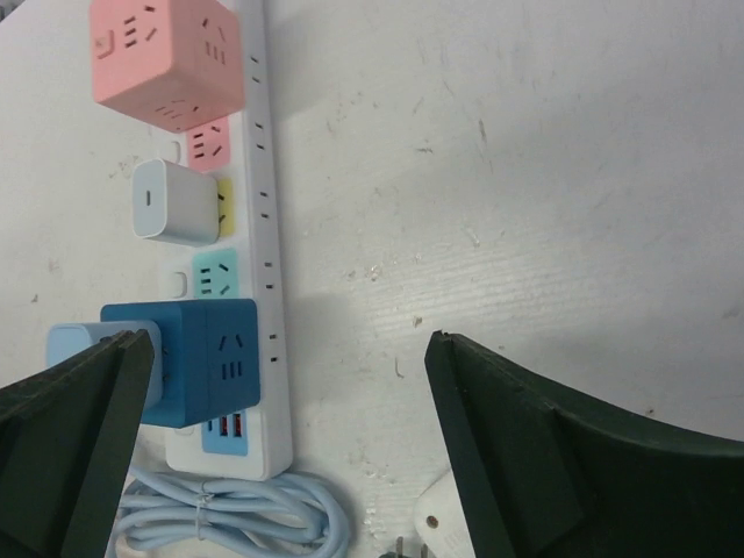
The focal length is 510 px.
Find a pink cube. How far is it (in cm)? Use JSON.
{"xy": [165, 47], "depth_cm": 24.3}
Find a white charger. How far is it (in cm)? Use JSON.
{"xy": [176, 194], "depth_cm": 27.0}
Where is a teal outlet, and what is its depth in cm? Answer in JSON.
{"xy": [216, 270], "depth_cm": 29.9}
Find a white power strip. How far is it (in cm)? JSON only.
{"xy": [255, 238], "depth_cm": 29.0}
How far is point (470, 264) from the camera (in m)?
0.252
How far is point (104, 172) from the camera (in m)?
0.403
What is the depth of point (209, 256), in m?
0.302
